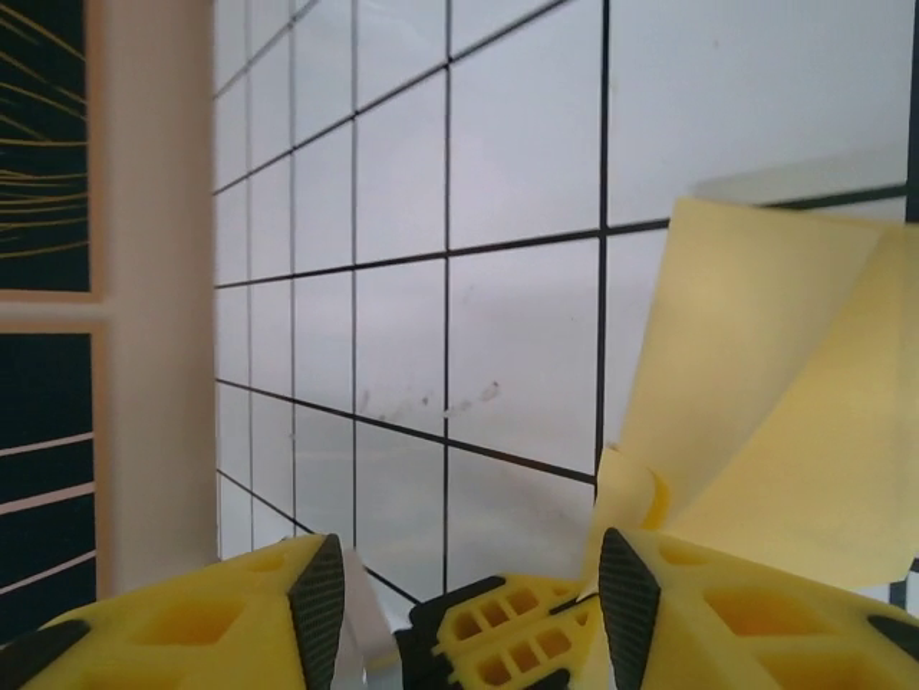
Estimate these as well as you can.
Operator: Given the gripper's current pointing direction, how far ahead of the fingertips is the pale yellow paper sheet at <767, 449>?
Robot: 3 inches.
